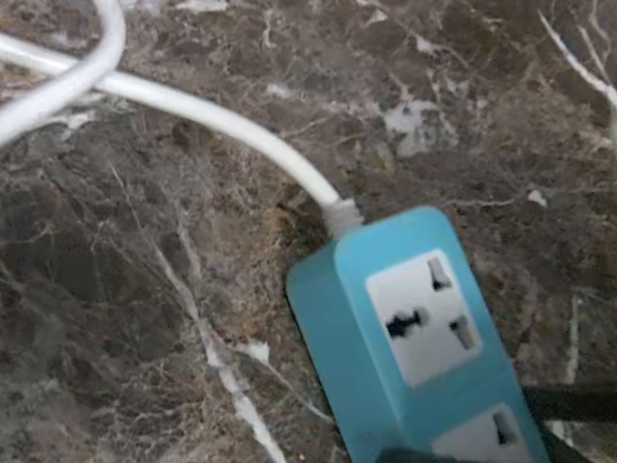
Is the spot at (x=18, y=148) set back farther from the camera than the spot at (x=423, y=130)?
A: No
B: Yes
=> A: No
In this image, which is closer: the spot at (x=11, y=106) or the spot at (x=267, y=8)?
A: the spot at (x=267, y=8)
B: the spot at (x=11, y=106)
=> B: the spot at (x=11, y=106)
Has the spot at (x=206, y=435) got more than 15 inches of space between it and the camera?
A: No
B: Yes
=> A: No
